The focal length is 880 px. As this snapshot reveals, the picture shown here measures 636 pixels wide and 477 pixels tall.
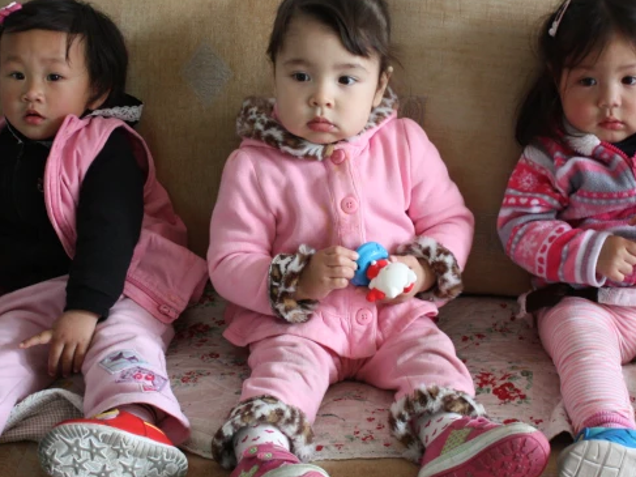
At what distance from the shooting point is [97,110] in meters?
1.56

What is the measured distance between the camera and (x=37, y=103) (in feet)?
4.96

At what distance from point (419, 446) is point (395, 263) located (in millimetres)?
288

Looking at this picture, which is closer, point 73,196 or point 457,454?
point 457,454

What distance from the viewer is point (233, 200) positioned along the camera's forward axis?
1.44 m

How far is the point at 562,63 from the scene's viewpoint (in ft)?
4.70

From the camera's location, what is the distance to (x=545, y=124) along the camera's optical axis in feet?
4.87

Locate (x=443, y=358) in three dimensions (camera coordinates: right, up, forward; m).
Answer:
(0.18, -0.18, 1.30)

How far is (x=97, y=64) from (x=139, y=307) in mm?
443

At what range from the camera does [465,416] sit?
1162 millimetres

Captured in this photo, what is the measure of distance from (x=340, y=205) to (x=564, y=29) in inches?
18.4

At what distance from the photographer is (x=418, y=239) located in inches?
55.8

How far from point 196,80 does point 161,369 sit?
555 millimetres

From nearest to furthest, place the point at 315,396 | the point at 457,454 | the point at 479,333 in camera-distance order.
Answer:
the point at 457,454, the point at 315,396, the point at 479,333

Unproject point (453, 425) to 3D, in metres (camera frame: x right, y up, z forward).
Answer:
(0.17, -0.23, 1.12)

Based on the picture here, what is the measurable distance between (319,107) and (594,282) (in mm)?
510

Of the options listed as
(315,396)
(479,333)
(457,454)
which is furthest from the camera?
(479,333)

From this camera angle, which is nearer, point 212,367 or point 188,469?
point 188,469

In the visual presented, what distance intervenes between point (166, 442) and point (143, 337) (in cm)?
28

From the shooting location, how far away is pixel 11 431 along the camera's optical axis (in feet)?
4.08

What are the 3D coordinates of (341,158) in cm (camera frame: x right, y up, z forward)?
(4, 13, 143)

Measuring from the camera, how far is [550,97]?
148 centimetres

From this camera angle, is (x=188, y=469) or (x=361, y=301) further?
(x=361, y=301)
